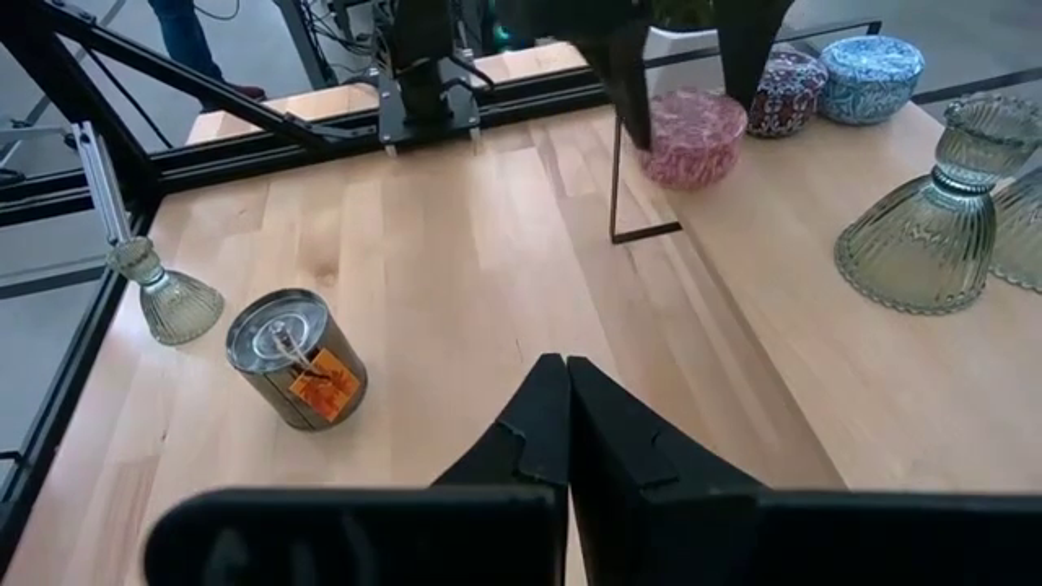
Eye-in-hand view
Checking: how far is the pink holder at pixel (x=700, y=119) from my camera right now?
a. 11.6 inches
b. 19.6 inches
a
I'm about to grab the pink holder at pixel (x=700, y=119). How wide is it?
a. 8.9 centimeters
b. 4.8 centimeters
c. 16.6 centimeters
b
